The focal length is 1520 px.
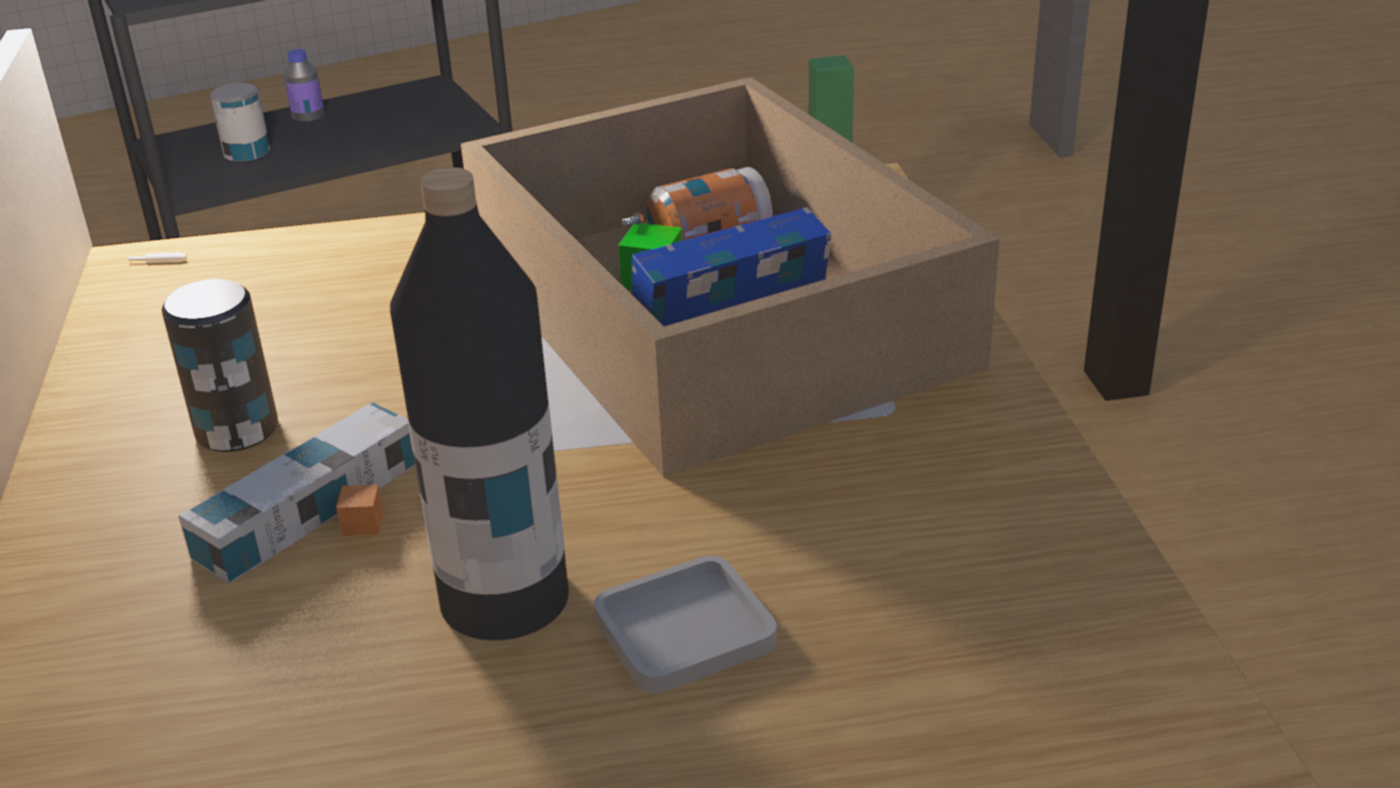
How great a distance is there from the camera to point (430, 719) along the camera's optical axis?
0.940 meters

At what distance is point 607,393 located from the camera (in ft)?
3.953

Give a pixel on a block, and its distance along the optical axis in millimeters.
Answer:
(360,510), 1085 millimeters

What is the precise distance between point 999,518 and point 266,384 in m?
0.570

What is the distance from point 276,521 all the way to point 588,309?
28.7cm

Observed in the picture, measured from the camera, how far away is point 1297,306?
316.8 centimetres

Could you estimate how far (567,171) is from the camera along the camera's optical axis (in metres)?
1.427

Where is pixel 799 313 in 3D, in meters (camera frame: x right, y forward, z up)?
(0.074, 1.128, 0.060)

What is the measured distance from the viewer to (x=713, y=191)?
1399 millimetres

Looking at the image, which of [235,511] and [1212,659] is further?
[235,511]

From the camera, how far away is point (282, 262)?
1.455m

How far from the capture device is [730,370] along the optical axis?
1124 mm

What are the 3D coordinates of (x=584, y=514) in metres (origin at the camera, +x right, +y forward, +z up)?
(-0.084, 1.109, -0.088)

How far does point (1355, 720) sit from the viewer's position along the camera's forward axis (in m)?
2.189

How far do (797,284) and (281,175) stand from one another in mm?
1371

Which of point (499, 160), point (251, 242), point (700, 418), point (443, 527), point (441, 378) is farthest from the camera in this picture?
point (251, 242)

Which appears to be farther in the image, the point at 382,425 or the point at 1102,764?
the point at 382,425

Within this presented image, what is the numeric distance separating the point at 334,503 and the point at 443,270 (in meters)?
0.310
